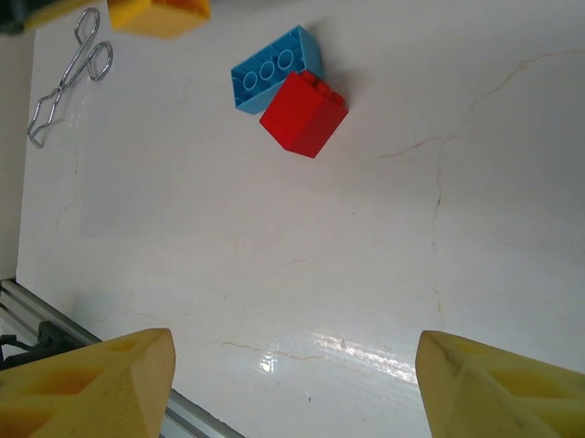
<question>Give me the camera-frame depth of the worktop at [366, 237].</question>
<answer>Roughly 21.9 centimetres</answer>
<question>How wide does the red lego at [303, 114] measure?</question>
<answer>Roughly 4.2 centimetres</answer>
